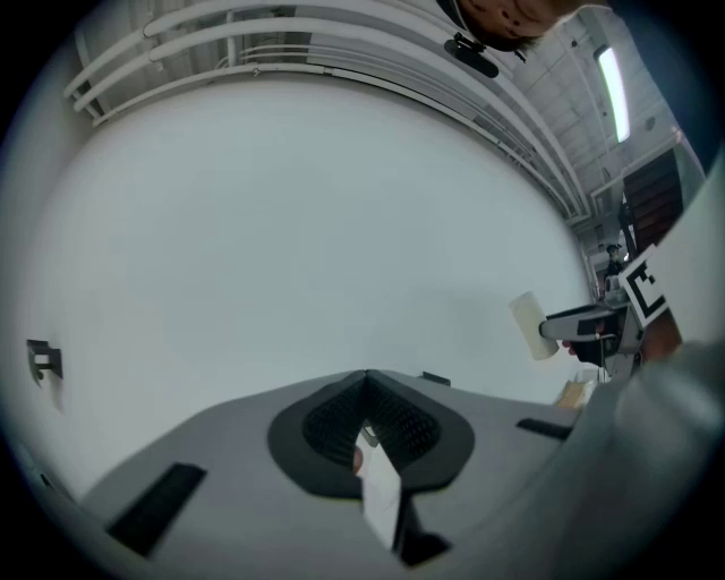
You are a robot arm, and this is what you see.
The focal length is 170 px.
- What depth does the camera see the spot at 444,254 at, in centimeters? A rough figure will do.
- 44cm.
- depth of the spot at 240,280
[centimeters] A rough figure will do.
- 28cm.
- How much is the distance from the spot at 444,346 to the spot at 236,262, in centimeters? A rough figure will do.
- 49cm.
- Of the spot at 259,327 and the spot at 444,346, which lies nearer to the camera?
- The spot at 259,327.
